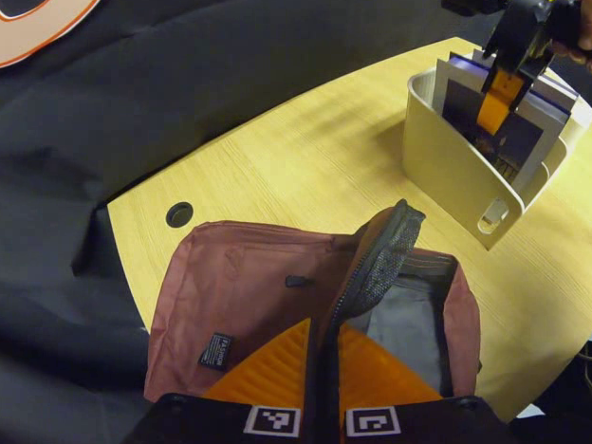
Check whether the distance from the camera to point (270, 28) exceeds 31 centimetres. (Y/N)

Y.

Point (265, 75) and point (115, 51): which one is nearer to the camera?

point (115, 51)

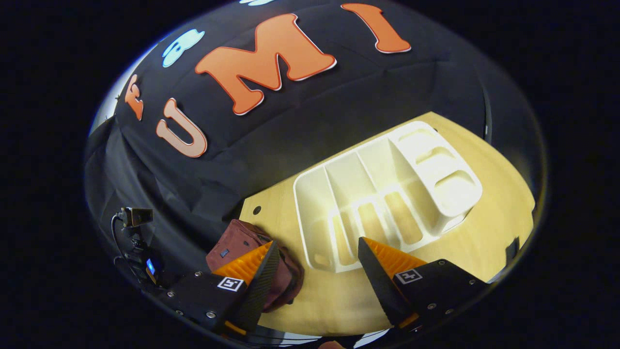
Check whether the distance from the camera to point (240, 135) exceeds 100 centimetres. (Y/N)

N.

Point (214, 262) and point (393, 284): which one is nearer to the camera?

point (393, 284)

